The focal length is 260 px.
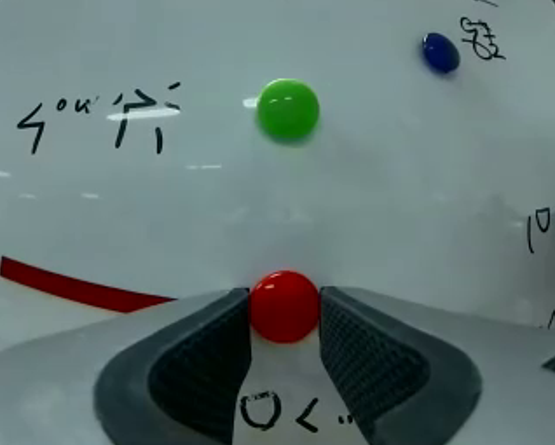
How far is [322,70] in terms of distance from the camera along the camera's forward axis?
0.123 m

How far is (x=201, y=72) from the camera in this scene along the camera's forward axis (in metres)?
0.114

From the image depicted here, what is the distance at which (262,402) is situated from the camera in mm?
114

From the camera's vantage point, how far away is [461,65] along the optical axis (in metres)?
0.139

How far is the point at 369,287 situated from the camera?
12.3 centimetres

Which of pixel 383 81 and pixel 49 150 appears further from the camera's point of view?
pixel 383 81

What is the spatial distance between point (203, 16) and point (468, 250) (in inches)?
7.88

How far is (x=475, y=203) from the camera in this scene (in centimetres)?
13.4

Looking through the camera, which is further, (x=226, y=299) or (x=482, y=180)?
(x=482, y=180)

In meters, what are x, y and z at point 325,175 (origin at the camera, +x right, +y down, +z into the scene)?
(0.023, -0.022, 0.121)

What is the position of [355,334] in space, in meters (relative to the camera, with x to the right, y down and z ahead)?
(0.028, 0.042, 0.096)

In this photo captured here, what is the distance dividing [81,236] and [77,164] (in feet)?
0.110

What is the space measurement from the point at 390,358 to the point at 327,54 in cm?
14.2

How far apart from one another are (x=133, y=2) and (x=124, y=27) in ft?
0.066

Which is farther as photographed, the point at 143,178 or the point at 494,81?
the point at 494,81

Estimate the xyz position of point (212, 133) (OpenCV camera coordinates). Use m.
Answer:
(-0.031, -0.040, 0.114)

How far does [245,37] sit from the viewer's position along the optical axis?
118 mm

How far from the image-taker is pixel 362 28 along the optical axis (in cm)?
12.8

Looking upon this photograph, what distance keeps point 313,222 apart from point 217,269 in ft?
0.154

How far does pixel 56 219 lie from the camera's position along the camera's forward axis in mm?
103

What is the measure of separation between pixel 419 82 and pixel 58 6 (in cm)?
23.6
